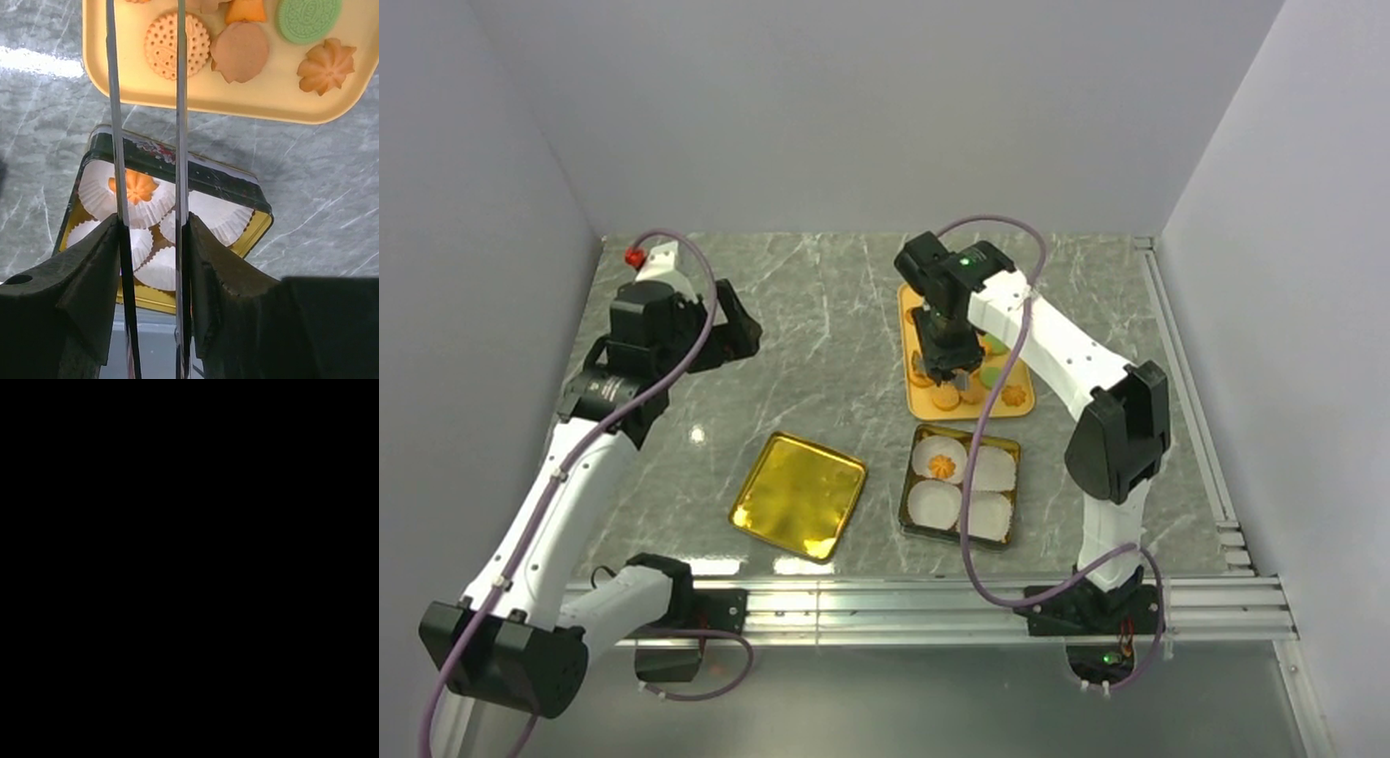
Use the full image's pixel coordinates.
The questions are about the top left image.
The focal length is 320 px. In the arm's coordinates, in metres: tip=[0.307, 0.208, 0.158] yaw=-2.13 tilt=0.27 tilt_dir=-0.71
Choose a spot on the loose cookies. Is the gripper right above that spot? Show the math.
Loose cookies: pixel (163, 46)
Where the gripper would land: (153, 105)
Error right in the picture: about 0.009 m
Error up in the picture: about 0.050 m
Picture right, in the arm's axes = (cos(yaw), sin(yaw)) = (cos(-2.13), sin(-2.13)) = (-0.531, -0.848)
Picture up, in the arm's axes = (-sin(yaw), cos(yaw)) = (0.848, -0.531)
Move = error right * picture right + error up * picture up = 0.009 * (-0.531, -0.848) + 0.050 * (0.848, -0.531) = (0.038, -0.034) m
New position = tip + move = (0.307, 0.208) + (0.038, -0.034) = (0.345, 0.174) m
Distance to move = sqrt(0.038^2 + (-0.034)^2) = 0.051 m
Lined up (within 0.02 m)? 0.051 >= 0.02, so no
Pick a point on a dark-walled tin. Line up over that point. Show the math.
Dark-walled tin: pixel (216, 174)
Where the gripper would land: (153, 105)
Error right in the picture: about 0.055 m
Error up in the picture: about -0.056 m
Picture right, in the arm's axes = (cos(yaw), sin(yaw)) = (cos(-2.13), sin(-2.13)) = (-0.531, -0.848)
Picture up, in the arm's axes = (-sin(yaw), cos(yaw)) = (0.848, -0.531)
Move = error right * picture right + error up * picture up = 0.055 * (-0.531, -0.848) + (-0.056) * (0.848, -0.531) = (-0.077, -0.017) m
New position = tip + move = (0.307, 0.208) + (-0.077, -0.017) = (0.230, 0.191) m
Distance to move = sqrt((-0.077)^2 + (-0.017)^2) = 0.079 m
Lined up before the move (within 0.02 m)? 0.079 >= 0.02, so no
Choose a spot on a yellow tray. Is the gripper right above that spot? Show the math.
Yellow tray: pixel (273, 89)
Where the gripper would land: (153, 105)
Error right in the picture: about 0.099 m
Error up in the picture: about 0.014 m
Picture right, in the arm's axes = (cos(yaw), sin(yaw)) = (cos(-2.13), sin(-2.13)) = (-0.531, -0.848)
Picture up, in the arm's axes = (-sin(yaw), cos(yaw)) = (0.848, -0.531)
Move = error right * picture right + error up * picture up = 0.099 * (-0.531, -0.848) + 0.014 * (0.848, -0.531) = (-0.041, -0.091) m
New position = tip + move = (0.307, 0.208) + (-0.041, -0.091) = (0.266, 0.117) m
Distance to move = sqrt((-0.041)^2 + (-0.091)^2) = 0.100 m
Lined up (within 0.02 m)? 0.100 >= 0.02, so no
